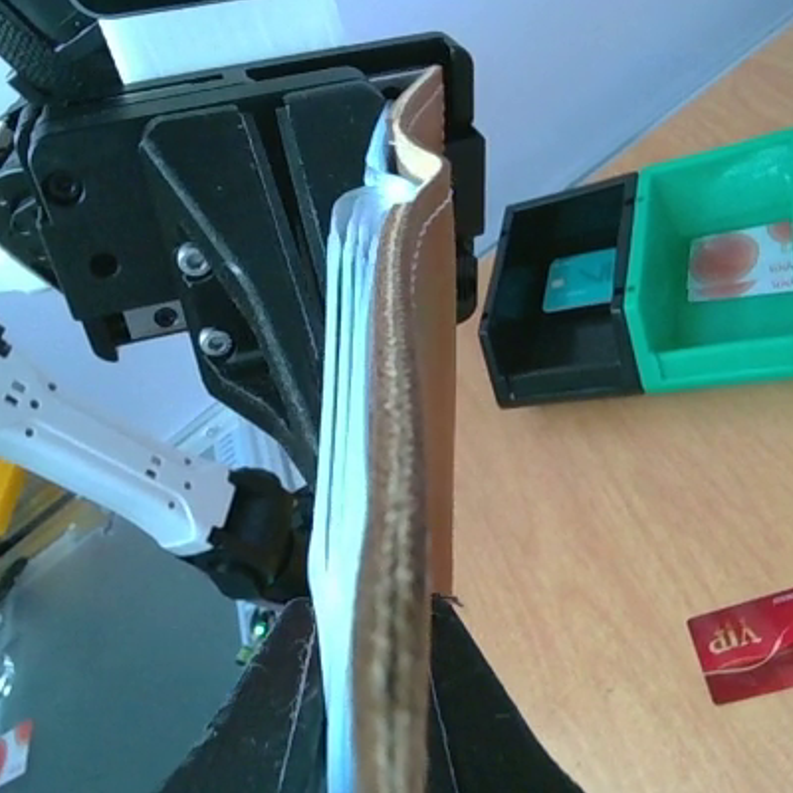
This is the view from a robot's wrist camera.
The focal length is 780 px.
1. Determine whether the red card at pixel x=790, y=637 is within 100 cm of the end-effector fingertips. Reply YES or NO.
YES
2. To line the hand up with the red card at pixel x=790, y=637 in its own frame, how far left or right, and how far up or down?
right: 24.4 cm / down: 26.6 cm
